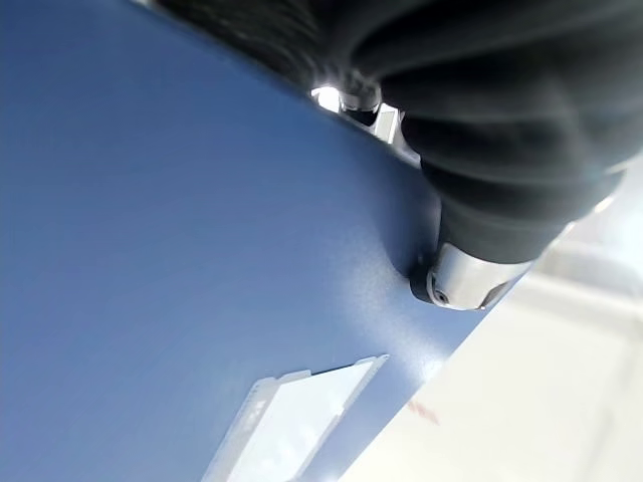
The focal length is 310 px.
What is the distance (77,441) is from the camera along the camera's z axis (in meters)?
0.090

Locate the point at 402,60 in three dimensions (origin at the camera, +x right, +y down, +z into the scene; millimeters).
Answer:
(14, -37, 59)

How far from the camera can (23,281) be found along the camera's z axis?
60 mm

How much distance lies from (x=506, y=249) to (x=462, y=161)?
28 mm

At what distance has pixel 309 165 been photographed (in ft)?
0.256

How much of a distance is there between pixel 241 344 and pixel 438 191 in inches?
2.98

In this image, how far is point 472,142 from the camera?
67mm

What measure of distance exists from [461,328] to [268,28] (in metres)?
0.158

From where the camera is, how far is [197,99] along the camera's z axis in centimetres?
6.0

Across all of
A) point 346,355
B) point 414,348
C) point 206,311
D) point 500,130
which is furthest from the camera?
point 414,348

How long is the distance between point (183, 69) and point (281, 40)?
0.025 metres

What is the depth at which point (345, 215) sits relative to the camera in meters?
0.092

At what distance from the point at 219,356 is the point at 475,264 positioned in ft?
0.272

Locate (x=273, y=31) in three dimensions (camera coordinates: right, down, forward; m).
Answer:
(-0.012, -0.049, 0.068)

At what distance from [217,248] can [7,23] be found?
4.9 cm

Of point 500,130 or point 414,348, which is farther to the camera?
point 414,348

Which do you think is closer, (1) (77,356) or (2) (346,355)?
(1) (77,356)

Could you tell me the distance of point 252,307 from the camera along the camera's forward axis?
95 millimetres

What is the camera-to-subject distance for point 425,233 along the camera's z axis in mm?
114

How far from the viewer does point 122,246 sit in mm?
66

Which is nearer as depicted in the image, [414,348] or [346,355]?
[346,355]

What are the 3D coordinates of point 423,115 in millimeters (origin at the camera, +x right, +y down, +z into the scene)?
(21, -31, 68)

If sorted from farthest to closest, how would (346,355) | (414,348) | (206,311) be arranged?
(414,348) > (346,355) > (206,311)
